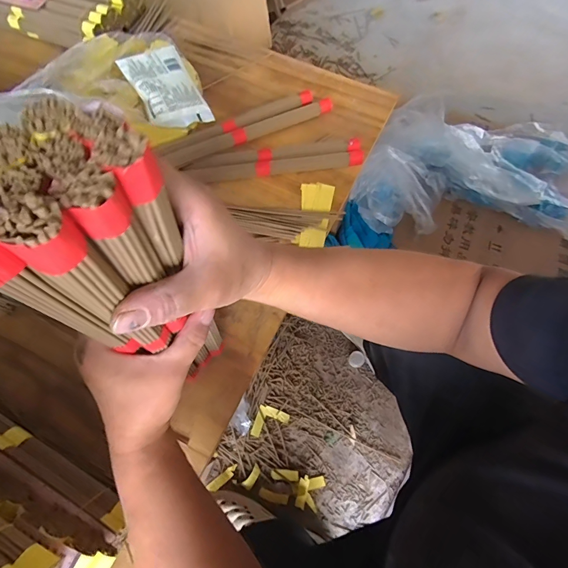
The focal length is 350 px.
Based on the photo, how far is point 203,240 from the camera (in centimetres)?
21.8

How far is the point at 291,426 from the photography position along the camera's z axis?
802 millimetres

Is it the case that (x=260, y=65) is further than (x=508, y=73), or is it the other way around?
(x=508, y=73)

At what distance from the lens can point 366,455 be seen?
78.2cm

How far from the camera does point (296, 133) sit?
0.554 meters

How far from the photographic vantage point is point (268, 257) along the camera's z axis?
10.68 inches

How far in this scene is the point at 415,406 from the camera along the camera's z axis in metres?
0.459

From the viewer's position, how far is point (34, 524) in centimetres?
26.9

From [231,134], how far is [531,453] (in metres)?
0.508

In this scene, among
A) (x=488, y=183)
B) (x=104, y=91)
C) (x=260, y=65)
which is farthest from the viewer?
(x=488, y=183)

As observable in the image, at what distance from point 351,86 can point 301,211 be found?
0.878 ft

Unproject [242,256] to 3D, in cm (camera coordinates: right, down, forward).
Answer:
(-2.9, -1.9, 24.1)

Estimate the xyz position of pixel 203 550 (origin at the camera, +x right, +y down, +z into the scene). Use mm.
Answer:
(-63, 210, 272)

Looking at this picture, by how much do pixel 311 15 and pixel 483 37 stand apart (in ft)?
2.153

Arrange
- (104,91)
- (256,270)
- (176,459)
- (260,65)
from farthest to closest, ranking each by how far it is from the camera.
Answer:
(260,65)
(104,91)
(176,459)
(256,270)

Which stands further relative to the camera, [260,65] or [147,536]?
[260,65]

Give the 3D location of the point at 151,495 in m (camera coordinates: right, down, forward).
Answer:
(-0.102, 0.163, 0.267)

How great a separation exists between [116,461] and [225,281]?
0.181m

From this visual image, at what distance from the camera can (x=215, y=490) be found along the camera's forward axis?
0.743m

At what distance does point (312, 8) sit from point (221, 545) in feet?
5.488

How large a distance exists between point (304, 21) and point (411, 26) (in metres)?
0.403

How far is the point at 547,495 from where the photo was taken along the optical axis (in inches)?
8.17

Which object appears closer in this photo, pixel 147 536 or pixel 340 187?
pixel 147 536
